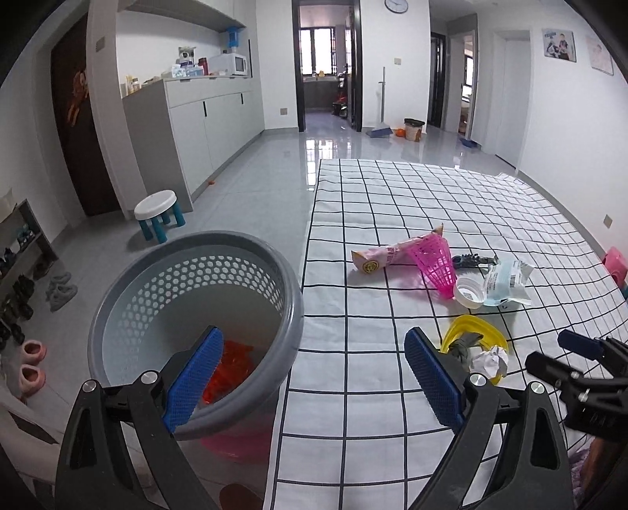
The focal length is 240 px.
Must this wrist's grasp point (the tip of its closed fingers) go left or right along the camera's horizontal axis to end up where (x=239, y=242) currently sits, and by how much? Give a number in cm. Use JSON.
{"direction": "left", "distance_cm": 9.7}

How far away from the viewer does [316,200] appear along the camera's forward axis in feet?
1.33

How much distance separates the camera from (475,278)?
0.857 feet

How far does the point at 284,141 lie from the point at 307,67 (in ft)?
6.99

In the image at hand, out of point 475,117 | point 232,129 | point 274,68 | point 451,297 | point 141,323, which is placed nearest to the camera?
point 451,297

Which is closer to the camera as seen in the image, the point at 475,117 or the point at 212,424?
the point at 212,424

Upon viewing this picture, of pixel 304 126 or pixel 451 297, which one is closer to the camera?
pixel 451 297

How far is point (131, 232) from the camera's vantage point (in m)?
1.22

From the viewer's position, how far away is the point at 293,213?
50.23 inches

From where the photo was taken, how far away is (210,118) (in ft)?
4.59

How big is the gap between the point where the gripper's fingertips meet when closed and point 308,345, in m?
0.09

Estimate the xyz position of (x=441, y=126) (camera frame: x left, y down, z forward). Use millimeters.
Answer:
(-2472, -2648, 3657)

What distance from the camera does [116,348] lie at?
21.6 cm

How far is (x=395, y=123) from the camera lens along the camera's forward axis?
2662 mm

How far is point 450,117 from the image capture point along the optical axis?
134.96 inches

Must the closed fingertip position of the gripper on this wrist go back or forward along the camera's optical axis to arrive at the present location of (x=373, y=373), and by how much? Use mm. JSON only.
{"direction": "forward", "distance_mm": 54}

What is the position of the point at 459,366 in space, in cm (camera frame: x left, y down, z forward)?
(-5.5, 4.0, 7.3)

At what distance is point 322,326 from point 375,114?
10.459ft

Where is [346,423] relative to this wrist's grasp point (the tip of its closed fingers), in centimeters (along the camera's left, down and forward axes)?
(-2.5, 8.8, 2.1)

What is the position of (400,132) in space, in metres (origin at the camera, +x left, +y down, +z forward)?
(-1.103, -1.679, 2.626)

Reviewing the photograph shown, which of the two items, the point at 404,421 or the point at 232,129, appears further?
the point at 232,129

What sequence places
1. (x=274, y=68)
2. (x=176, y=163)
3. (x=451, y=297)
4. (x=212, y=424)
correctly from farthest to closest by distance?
(x=274, y=68), (x=176, y=163), (x=451, y=297), (x=212, y=424)

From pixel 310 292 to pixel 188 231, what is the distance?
1.16 meters

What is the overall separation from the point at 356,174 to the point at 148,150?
50.78 inches

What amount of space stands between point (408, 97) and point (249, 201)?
2.58 metres

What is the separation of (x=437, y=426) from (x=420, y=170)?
0.57m

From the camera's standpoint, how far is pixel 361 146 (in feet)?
7.57
